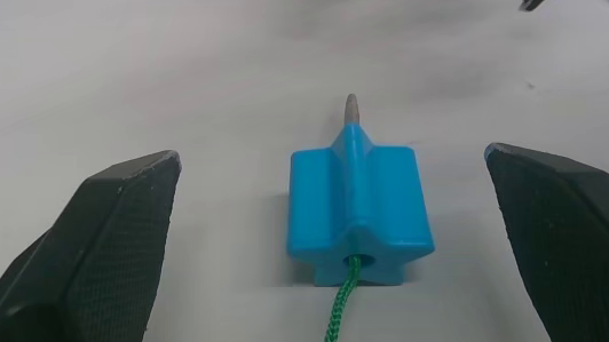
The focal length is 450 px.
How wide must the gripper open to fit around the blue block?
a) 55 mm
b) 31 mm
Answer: b
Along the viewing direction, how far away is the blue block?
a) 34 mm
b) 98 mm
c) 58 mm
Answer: b
